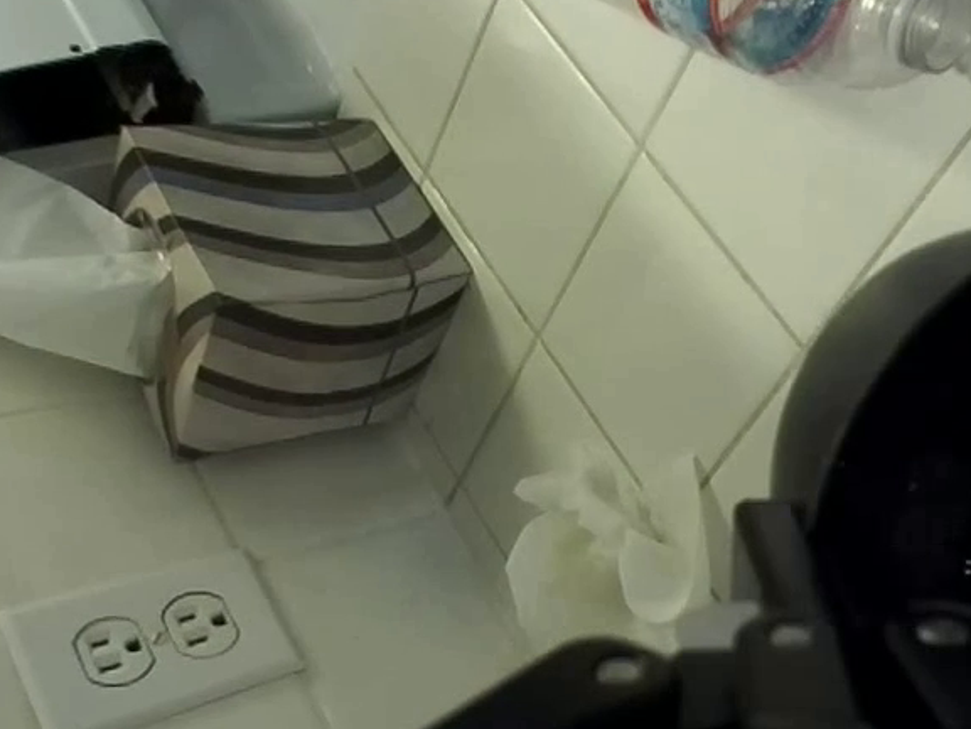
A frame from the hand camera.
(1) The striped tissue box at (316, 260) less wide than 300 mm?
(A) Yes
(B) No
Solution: (A) Yes
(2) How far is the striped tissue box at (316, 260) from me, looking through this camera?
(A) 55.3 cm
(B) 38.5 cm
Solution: (A) 55.3 cm
